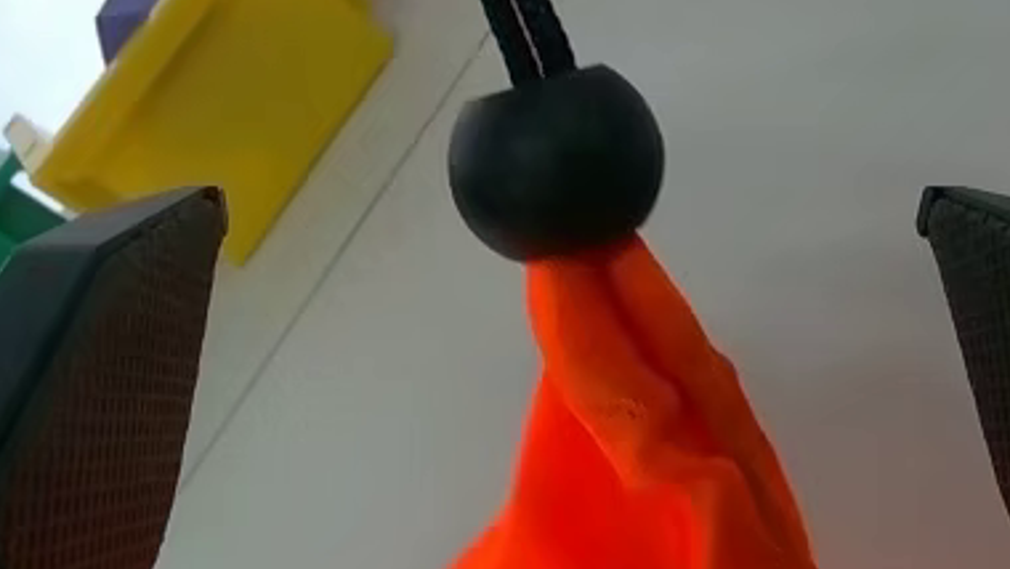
How much jaw opening does the small black stopper require? Roughly is fine. Reply in plain English.
The span of the small black stopper from edge to edge is 2cm.

How far away does the small black stopper sit from the point where this was shot? Roughly is fine. Reply in plain English.
The estimated depth of the small black stopper from the camera is 9cm.

